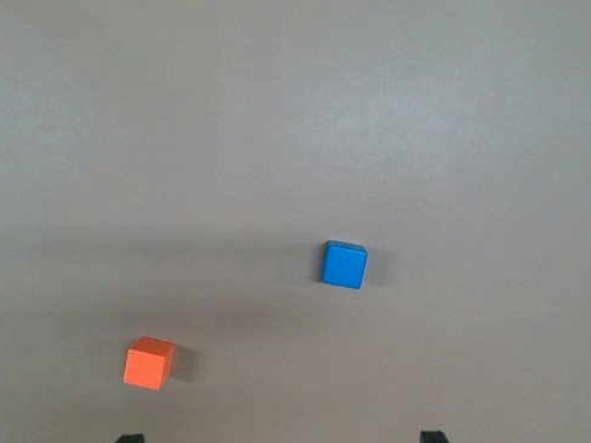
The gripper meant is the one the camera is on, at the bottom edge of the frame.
Q1. how much the gripper must go left-right, up-down and front-back for touching the blue block in mm?
A1. 57 to the right, 27 up, 428 forward

